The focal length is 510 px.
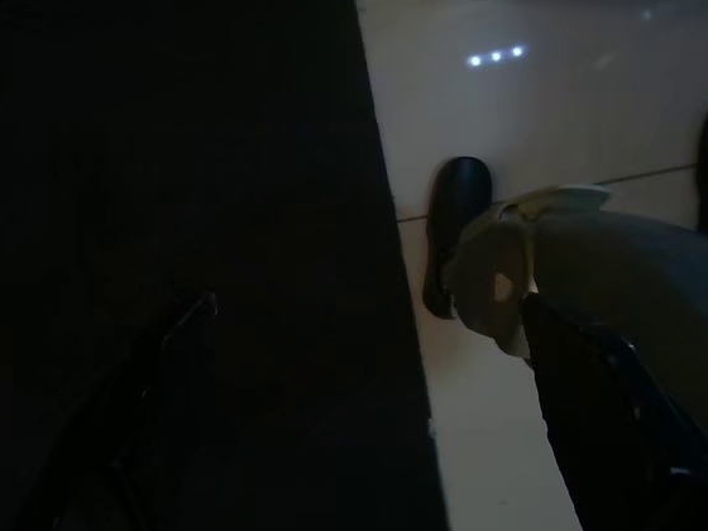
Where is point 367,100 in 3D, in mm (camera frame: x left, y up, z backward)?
(-15, 192, -587)

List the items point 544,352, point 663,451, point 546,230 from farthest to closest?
point 546,230, point 544,352, point 663,451

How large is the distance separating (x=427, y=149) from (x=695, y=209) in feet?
1.079

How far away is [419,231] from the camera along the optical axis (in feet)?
2.041

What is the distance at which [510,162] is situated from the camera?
0.597 metres

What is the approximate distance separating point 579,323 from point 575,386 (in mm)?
11

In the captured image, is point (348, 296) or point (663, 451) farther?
point (348, 296)

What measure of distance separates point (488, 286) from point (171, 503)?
24.9 centimetres

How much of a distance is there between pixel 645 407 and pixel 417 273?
1.846 feet

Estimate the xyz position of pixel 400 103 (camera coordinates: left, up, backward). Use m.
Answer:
(-0.053, 0.187, -0.584)

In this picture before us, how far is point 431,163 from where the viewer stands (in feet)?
1.972

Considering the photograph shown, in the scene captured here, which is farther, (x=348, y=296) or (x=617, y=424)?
(x=348, y=296)

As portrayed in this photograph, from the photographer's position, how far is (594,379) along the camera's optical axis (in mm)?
81

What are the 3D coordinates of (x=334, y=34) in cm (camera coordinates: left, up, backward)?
(2.2, 26.3, -57.2)

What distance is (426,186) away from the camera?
607 millimetres

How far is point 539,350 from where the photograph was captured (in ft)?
0.342

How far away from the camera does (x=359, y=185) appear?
0.610 metres

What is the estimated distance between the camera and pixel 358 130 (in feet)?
1.955

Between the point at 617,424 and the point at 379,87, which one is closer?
the point at 617,424

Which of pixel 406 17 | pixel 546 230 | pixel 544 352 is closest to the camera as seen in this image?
pixel 544 352

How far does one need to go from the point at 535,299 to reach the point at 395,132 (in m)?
0.514

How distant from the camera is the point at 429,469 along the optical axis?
693mm

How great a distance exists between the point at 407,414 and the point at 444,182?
306mm
